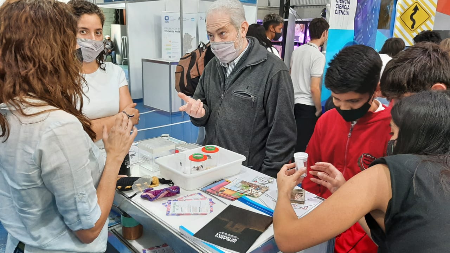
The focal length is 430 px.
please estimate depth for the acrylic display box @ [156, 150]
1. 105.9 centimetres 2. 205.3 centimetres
2.
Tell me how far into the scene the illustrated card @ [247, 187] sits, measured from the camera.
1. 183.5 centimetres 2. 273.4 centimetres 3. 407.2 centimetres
1.
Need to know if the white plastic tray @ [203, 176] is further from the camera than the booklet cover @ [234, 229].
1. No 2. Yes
2.
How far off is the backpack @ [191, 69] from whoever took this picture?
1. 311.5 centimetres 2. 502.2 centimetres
1.
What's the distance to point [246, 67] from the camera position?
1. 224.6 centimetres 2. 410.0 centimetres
1.
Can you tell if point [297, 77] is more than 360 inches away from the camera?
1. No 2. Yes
1.
